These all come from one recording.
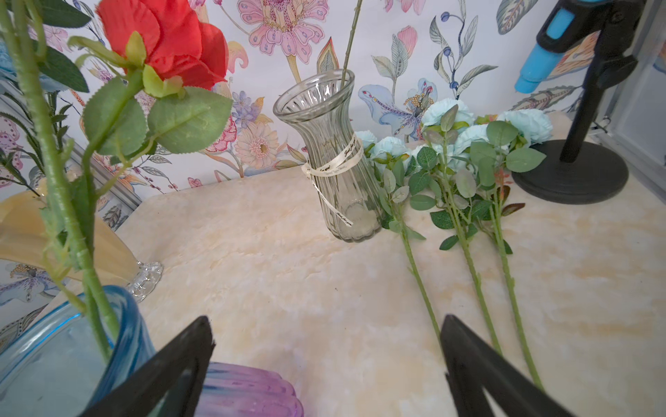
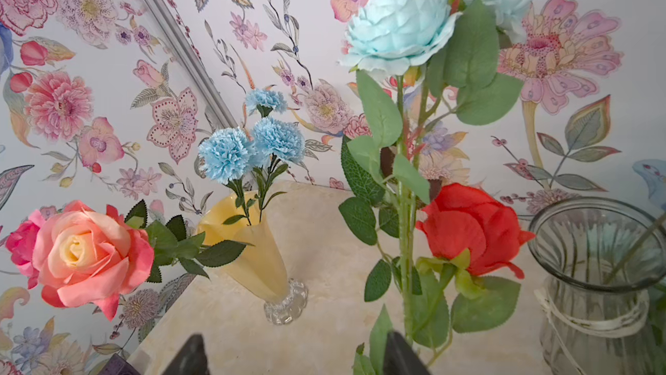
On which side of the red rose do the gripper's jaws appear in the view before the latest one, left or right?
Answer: Right
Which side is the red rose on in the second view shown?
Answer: Right
